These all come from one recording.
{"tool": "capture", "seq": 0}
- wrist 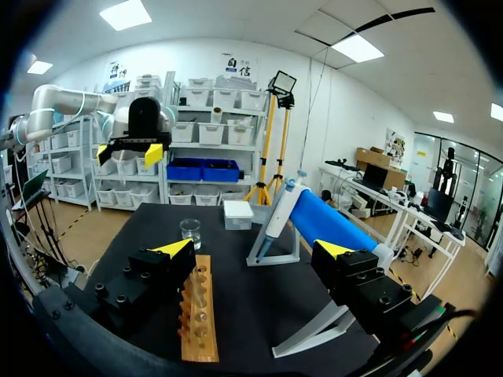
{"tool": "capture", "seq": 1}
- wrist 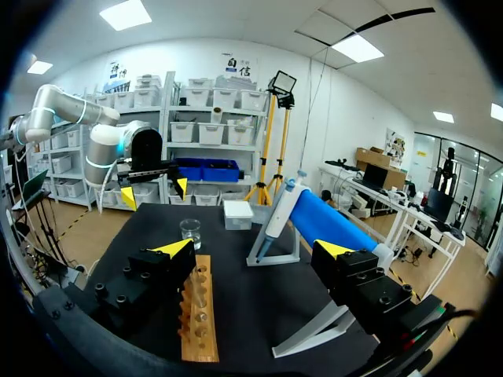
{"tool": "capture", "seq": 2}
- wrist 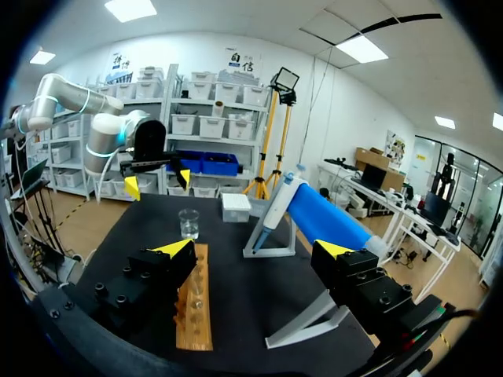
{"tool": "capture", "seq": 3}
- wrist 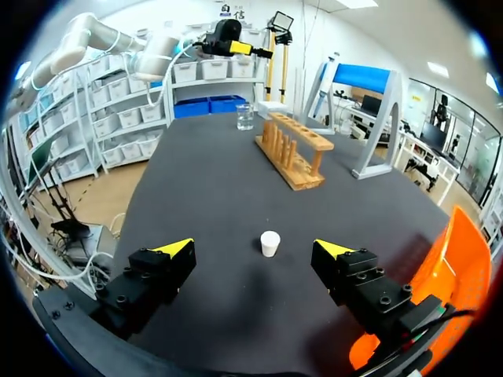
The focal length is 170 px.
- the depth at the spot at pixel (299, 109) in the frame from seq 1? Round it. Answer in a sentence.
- In camera coordinates, the spot at pixel (299, 109) in the frame from seq 1 has a depth of 2.4 m.
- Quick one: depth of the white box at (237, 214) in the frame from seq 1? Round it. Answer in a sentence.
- The z-distance from the camera to the white box at (237, 214) in the frame from seq 1 is 0.6 m.
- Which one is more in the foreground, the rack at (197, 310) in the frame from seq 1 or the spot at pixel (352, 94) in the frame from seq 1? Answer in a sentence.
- In the comparison between the rack at (197, 310) in the frame from seq 1 and the spot at pixel (352, 94) in the frame from seq 1, the closer to the camera is the rack at (197, 310) in the frame from seq 1.
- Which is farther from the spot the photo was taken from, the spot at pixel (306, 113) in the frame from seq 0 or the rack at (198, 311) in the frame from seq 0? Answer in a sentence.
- Depth comparison of the spot at pixel (306, 113) in the frame from seq 0 and the rack at (198, 311) in the frame from seq 0: the farther is the spot at pixel (306, 113) in the frame from seq 0.
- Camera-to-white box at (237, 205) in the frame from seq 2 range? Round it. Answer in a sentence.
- The camera sees the white box at (237, 205) in the frame from seq 2 at a depth of 0.6 m.
